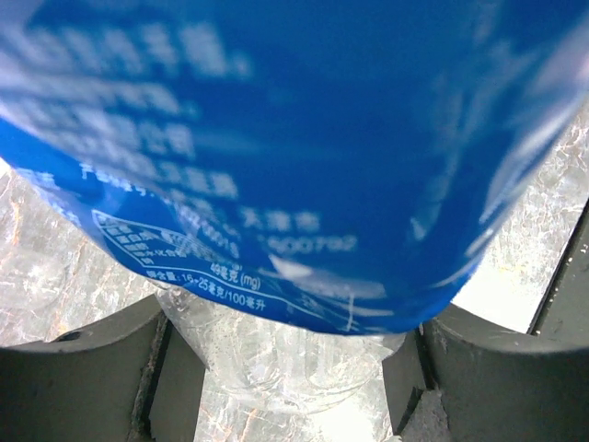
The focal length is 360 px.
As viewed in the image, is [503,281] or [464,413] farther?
[503,281]

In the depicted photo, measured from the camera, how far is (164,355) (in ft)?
0.289

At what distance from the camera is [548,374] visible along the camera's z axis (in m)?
0.047

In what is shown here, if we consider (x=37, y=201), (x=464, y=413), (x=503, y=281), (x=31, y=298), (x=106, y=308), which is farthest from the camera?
(x=37, y=201)

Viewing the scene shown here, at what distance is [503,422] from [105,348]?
0.226 ft

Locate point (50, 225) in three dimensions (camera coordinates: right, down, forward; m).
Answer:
(-0.346, 0.003, 0.494)

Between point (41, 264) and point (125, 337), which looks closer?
point (125, 337)

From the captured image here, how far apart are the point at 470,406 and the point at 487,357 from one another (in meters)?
0.013

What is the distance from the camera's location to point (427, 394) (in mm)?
82

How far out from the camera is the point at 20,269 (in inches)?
18.92

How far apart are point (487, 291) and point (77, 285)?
474 mm

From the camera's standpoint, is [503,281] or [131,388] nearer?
[131,388]

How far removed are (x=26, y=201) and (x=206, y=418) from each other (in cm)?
41.2

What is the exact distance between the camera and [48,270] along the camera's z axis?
47.0 centimetres

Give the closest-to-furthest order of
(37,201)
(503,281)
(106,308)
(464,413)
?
(464,413), (503,281), (106,308), (37,201)

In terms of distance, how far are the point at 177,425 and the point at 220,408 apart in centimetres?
30.3

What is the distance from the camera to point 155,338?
8.6cm

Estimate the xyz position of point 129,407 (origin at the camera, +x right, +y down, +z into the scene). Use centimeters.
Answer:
(-3.6, 3.9, 7.5)

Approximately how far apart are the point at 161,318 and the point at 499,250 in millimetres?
353

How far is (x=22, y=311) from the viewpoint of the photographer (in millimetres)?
457

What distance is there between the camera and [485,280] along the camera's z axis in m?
0.350

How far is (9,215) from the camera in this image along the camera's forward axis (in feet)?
1.697

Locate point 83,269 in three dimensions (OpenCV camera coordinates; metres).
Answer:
(-0.278, 0.060, 0.458)
